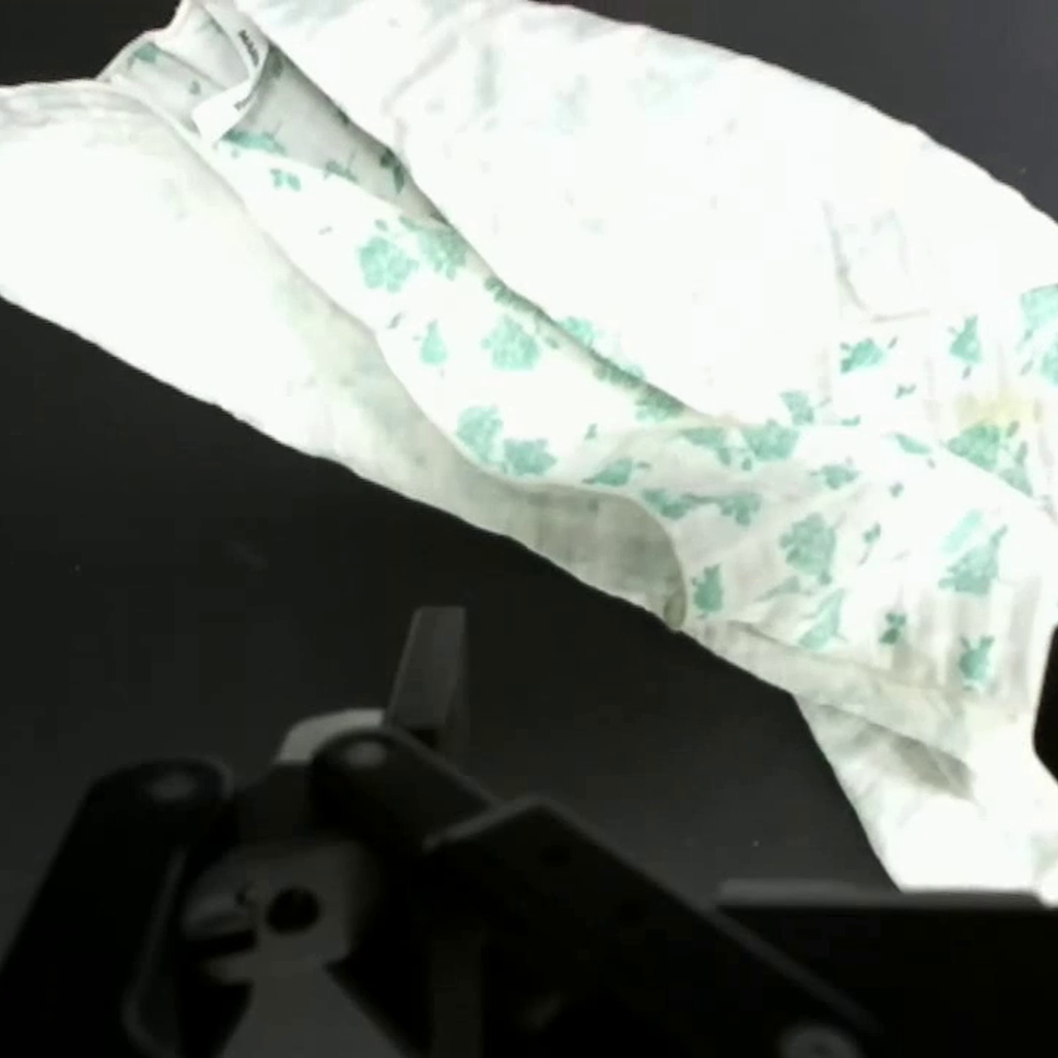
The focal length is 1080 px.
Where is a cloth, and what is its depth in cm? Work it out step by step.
Pixel: (560, 266)
Opposite edges: (479, 525), (773, 68)
Size in pixels = sqrt((773 - 479)**2 + (525 - 68)**2) = 543 px
True size ~ 13.0 cm
Distance = focal length * true size / size in pixels = 1080 * 13.0 / 543 = 25.9 cm
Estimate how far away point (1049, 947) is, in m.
0.090
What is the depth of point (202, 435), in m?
0.294
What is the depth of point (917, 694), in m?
0.264
